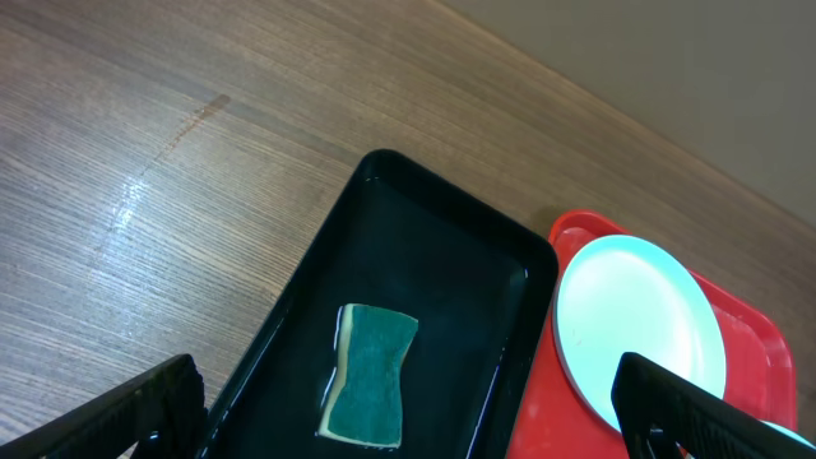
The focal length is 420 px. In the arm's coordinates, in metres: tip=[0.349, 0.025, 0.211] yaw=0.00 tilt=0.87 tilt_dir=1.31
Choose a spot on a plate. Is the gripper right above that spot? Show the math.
Plate: at (633, 307)
Spot straight below the gripper: (314, 388)
Offset right in the picture: about 0.296 m
Offset up in the picture: about 0.076 m
Picture right, in the arm's axes = (cos(yaw), sin(yaw)) = (cos(0.00), sin(0.00)) = (1.000, 0.000)
Picture up, in the arm's axes = (-sin(yaw), cos(yaw)) = (0.000, 1.000)
Move = offset right * picture right + offset up * picture up = 0.296 * (1.000, 0.000) + 0.076 * (0.000, 1.000) = (0.296, 0.076) m
New position = tip + move = (0.349, 0.025) + (0.296, 0.076) = (0.645, 0.101) m
Distance to move = sqrt(0.296^2 + 0.076^2) = 0.306 m
Lined up (within 0.02 m)? 0.306 >= 0.02, so no
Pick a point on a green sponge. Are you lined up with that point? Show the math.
Green sponge: at (361, 421)
Spot straight below the gripper: (314, 388)
Offset right in the picture: about 0.029 m
Offset up in the picture: about -0.021 m
Picture right, in the arm's axes = (cos(yaw), sin(yaw)) = (cos(0.00), sin(0.00)) = (1.000, 0.000)
Picture up, in the arm's axes = (-sin(yaw), cos(yaw)) = (0.000, 1.000)
Move = offset right * picture right + offset up * picture up = 0.029 * (1.000, 0.000) + (-0.021) * (0.000, 1.000) = (0.029, -0.021) m
New position = tip + move = (0.349, 0.025) + (0.029, -0.021) = (0.378, 0.004) m
Distance to move = sqrt(0.029^2 + (-0.021)^2) = 0.036 m
Lined up (within 0.02 m)? 0.036 >= 0.02, so no
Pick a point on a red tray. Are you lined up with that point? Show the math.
Red tray: at (559, 431)
Spot straight below the gripper: (314, 388)
Offset right in the picture: about 0.199 m
Offset up in the picture: about -0.032 m
Picture right, in the arm's axes = (cos(yaw), sin(yaw)) = (cos(0.00), sin(0.00)) = (1.000, 0.000)
Picture up, in the arm's axes = (-sin(yaw), cos(yaw)) = (0.000, 1.000)
Move = offset right * picture right + offset up * picture up = 0.199 * (1.000, 0.000) + (-0.032) * (0.000, 1.000) = (0.199, -0.032) m
New position = tip + move = (0.349, 0.025) + (0.199, -0.032) = (0.548, -0.007) m
Distance to move = sqrt(0.199^2 + (-0.032)^2) = 0.202 m
Lined up (within 0.02 m)? 0.202 >= 0.02, so no
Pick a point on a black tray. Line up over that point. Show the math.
Black tray: at (417, 253)
Spot straight below the gripper: (314, 388)
Offset right in the picture: about 0.075 m
Offset up in the picture: about 0.108 m
Picture right, in the arm's axes = (cos(yaw), sin(yaw)) = (cos(0.00), sin(0.00)) = (1.000, 0.000)
Picture up, in the arm's axes = (-sin(yaw), cos(yaw)) = (0.000, 1.000)
Move = offset right * picture right + offset up * picture up = 0.075 * (1.000, 0.000) + 0.108 * (0.000, 1.000) = (0.075, 0.108) m
New position = tip + move = (0.349, 0.025) + (0.075, 0.108) = (0.424, 0.133) m
Distance to move = sqrt(0.075^2 + 0.108^2) = 0.131 m
Lined up to begin with (within 0.02 m)? 0.131 >= 0.02, so no
